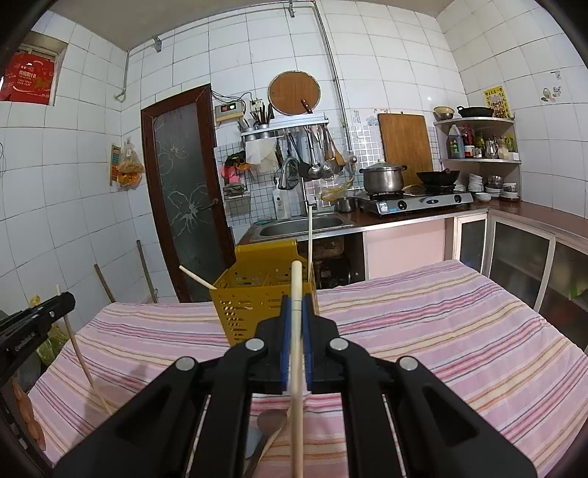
### Relative to the spoon at x=270, y=423, how far back does the yellow holder at x=250, y=309 sit? Use a full sentence.
The additional distance from the camera to the yellow holder at x=250, y=309, beyond the spoon at x=270, y=423, is 4.4 inches.

### Is the spot at x=315, y=210 more distant from the camera than 100 inches? Answer yes or no.
no

### Depth-wise, which is further back, the spot at x=369, y=247 or the spot at x=340, y=430? Use a full sentence.
Between the spot at x=340, y=430 and the spot at x=369, y=247, the one that lies farther from the camera is the spot at x=369, y=247.

### How far does the spot at x=407, y=207 lie from the point of view of this shot? Use a full sentence.
The spot at x=407, y=207 lies at roughly 42.9 inches from the camera.

### Where along the depth axis is the spot at x=143, y=190, counting from the camera? Use a full sentence.
The distance from the camera to the spot at x=143, y=190 is 59.9 inches.

### How far away from the viewer does the spot at x=305, y=211 sit? Use a full sentence.
From the lens, the spot at x=305, y=211 is about 60.7 inches away.

